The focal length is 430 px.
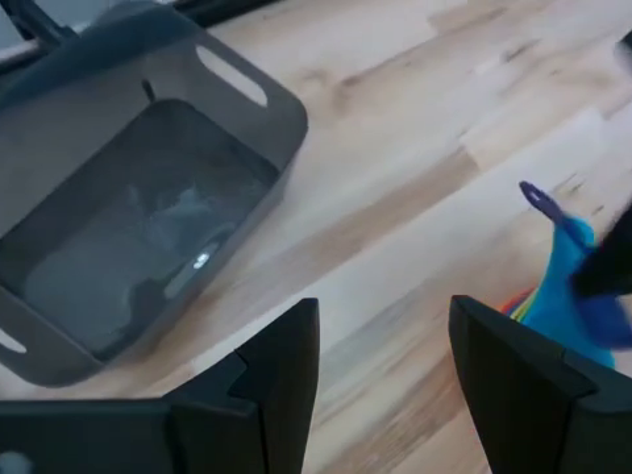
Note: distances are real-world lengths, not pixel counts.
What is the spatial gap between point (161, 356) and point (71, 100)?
17.5 cm

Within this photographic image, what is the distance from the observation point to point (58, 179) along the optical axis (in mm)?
297

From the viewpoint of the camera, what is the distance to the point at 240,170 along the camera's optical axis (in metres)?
0.325

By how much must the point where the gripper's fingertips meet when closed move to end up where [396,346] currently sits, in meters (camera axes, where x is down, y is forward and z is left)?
(0.057, 0.190, -0.040)

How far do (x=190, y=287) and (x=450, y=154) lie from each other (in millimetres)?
241

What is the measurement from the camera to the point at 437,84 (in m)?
0.390

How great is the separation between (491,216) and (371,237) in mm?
108

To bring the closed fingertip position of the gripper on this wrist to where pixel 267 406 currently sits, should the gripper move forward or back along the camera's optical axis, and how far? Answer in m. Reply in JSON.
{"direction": "back", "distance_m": 0.047}

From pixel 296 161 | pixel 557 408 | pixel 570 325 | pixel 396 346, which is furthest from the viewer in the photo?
pixel 296 161

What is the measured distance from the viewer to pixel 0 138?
260mm

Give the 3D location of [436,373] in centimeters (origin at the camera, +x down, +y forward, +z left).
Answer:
(9.7, 29.6, -8.6)

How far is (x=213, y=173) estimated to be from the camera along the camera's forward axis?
321mm

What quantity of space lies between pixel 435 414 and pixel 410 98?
0.865 feet

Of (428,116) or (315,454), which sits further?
(428,116)

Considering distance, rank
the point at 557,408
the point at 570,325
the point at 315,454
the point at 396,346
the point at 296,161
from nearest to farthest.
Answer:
the point at 557,408, the point at 570,325, the point at 315,454, the point at 396,346, the point at 296,161

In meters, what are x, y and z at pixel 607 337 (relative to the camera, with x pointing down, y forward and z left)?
(0.056, 0.224, -0.162)

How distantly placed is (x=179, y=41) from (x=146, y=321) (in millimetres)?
181

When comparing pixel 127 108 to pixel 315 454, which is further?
pixel 127 108

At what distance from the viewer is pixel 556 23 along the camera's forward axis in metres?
0.446

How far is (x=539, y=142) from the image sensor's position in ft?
1.263

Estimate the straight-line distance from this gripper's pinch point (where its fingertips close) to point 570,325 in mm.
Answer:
184

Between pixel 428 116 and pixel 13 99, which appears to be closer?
pixel 13 99

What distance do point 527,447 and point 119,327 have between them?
0.852 feet

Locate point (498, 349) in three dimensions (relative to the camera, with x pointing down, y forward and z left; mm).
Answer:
(21, 76, -33)

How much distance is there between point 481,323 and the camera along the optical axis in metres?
0.085

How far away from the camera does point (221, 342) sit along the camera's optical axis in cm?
28.0

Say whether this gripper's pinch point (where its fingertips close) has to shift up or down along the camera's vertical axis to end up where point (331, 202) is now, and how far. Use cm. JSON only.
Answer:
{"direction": "up", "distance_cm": 4.7}
